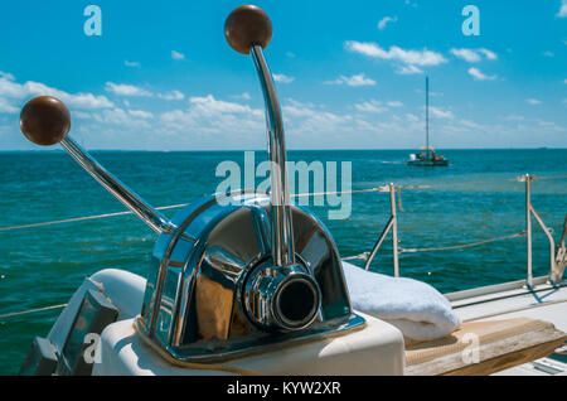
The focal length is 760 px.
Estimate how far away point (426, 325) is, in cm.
162.1
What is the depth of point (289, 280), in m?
1.105
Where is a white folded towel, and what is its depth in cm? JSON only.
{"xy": [401, 303], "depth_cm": 160.5}
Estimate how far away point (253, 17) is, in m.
1.154
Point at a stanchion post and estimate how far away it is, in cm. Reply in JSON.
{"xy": [528, 228], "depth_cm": 391.0}
